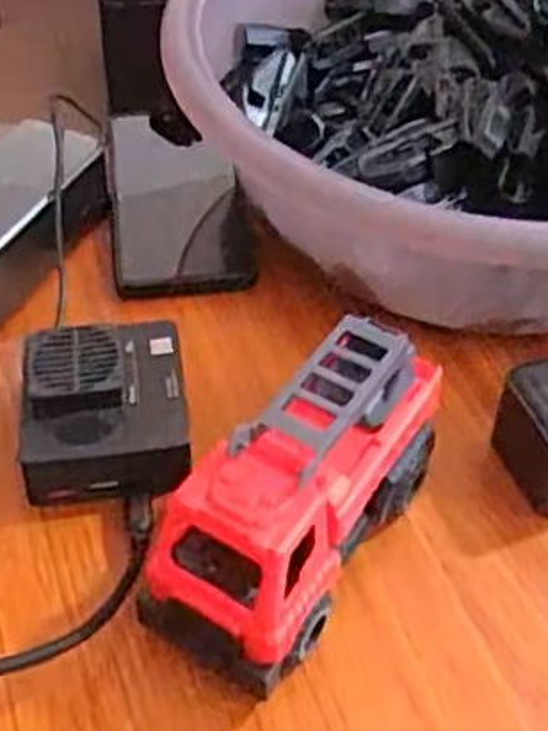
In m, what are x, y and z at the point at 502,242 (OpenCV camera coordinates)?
(0.096, -0.051, 0.412)

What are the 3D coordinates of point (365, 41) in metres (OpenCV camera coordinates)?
(0.059, -0.211, 0.632)

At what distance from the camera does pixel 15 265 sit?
577mm

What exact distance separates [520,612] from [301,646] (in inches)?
3.77

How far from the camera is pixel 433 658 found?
1.356ft

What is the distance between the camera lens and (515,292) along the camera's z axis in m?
0.470

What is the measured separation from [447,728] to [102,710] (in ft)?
0.426

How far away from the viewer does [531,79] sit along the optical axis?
0.523m

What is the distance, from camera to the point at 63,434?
44.5 cm

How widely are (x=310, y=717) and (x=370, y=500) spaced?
0.084m

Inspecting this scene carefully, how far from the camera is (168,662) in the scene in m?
0.411

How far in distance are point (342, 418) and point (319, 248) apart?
138mm

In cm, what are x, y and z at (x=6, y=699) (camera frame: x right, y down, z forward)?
(-9.8, 12.2, 40.2)

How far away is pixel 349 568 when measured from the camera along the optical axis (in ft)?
1.420

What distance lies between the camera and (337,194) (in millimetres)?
440

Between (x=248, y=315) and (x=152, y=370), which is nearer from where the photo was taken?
(x=152, y=370)

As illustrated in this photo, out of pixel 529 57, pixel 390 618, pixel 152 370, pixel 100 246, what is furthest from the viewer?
pixel 100 246

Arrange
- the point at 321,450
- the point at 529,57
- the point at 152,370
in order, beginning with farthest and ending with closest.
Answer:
the point at 529,57
the point at 152,370
the point at 321,450

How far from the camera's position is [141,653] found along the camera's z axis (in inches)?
16.25

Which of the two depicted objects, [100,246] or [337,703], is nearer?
[337,703]

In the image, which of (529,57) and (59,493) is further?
(529,57)

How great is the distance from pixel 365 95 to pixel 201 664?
1.091 ft

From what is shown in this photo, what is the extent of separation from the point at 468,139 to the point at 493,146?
1.4 centimetres
